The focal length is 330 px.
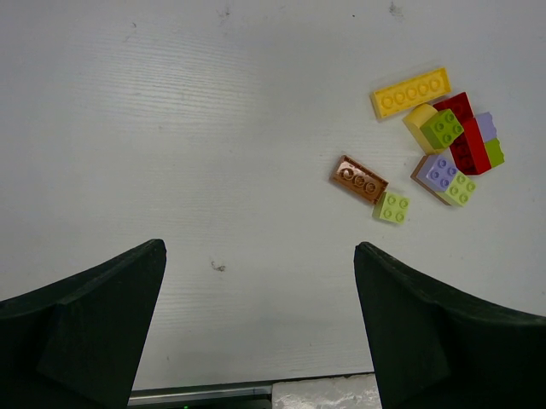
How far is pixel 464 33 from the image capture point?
395 millimetres

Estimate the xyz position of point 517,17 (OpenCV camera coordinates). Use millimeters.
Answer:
(304, -236, 405)

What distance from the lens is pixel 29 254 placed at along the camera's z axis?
33.1cm

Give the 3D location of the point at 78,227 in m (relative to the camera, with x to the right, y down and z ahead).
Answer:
(-0.195, 0.019, 0.337)

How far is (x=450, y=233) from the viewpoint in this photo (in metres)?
0.41

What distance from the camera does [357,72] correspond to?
375 millimetres

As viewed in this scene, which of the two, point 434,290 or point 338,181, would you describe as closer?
point 434,290

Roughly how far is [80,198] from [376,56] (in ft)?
1.17

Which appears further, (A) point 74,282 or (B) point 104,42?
(B) point 104,42

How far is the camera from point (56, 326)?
74mm

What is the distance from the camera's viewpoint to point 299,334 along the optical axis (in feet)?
1.28

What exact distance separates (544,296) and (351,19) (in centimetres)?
44.3

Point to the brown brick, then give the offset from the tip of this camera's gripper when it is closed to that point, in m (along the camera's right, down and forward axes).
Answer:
(358, 179), offset (0.107, -0.052, 0.231)

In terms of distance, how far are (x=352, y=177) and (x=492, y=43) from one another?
247mm

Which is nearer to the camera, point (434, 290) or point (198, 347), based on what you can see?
point (434, 290)

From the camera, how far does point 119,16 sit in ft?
1.07

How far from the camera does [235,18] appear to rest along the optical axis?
34.7 centimetres

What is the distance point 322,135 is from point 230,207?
0.13 m
